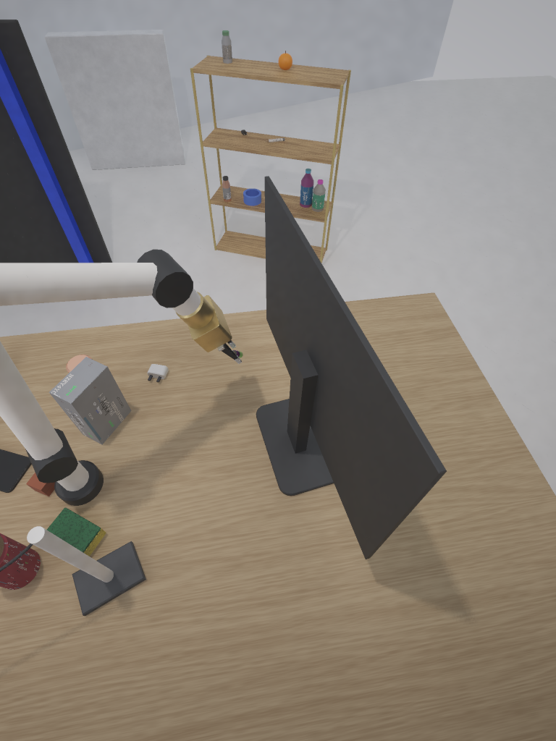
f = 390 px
the box seen at column 92, row 399 aperture needed (m): 0.114
nearest pick (the charger, the sponge seen at column 77, row 531): sponge
distant one of the box seen at column 92, row 399, the monitor: box
